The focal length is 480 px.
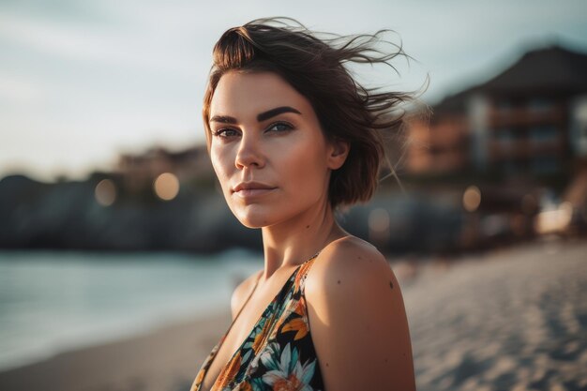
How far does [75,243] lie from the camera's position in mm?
71000

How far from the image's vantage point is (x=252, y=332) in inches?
57.9

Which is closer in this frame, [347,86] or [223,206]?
[347,86]

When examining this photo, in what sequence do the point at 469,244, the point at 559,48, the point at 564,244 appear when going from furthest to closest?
the point at 559,48 > the point at 469,244 > the point at 564,244

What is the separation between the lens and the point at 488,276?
11.2 m

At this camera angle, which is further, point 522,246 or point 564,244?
point 522,246

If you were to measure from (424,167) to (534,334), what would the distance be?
150ft

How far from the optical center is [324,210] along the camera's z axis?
1.75m

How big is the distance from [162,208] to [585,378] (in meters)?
68.8

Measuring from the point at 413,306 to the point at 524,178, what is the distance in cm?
3137

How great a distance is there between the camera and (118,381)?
27.8ft

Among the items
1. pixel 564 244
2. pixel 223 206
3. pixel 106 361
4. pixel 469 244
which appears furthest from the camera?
pixel 223 206

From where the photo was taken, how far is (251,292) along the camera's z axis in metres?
1.97

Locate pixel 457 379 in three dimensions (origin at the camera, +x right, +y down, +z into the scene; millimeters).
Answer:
(1509, 1695, 4426)

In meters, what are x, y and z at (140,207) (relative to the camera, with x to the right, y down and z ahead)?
(-22.70, 1.81, 71.06)

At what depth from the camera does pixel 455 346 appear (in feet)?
18.4

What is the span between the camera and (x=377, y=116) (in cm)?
176

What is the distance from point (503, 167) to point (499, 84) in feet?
23.7

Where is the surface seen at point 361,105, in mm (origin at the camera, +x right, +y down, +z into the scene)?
(242, -320, 1707)

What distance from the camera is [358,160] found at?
1.85 m

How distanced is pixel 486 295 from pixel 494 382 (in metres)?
4.69

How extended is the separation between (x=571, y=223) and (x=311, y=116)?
17.7m

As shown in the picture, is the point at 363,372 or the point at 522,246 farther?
the point at 522,246
